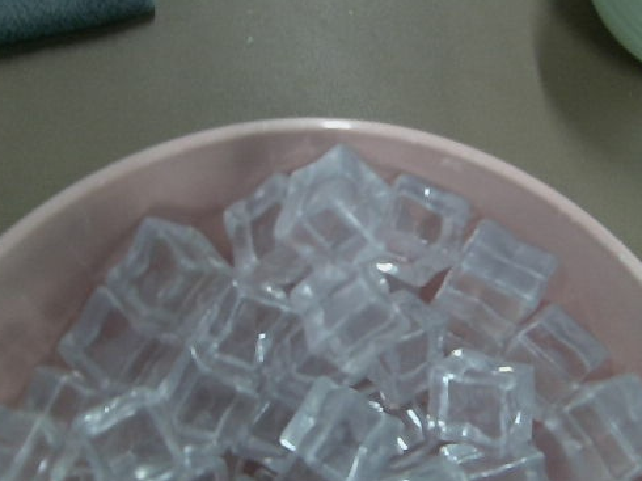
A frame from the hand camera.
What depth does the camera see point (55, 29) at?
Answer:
24.7 cm
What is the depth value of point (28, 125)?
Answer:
24.2 cm
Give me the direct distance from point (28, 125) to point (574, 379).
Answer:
21.7 cm
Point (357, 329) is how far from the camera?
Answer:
16.3 cm
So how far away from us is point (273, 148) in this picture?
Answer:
15.2 cm
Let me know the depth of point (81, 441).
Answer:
15.7 cm
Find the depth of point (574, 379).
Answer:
16.3 cm
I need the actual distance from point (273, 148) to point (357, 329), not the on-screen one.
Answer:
5.3 cm
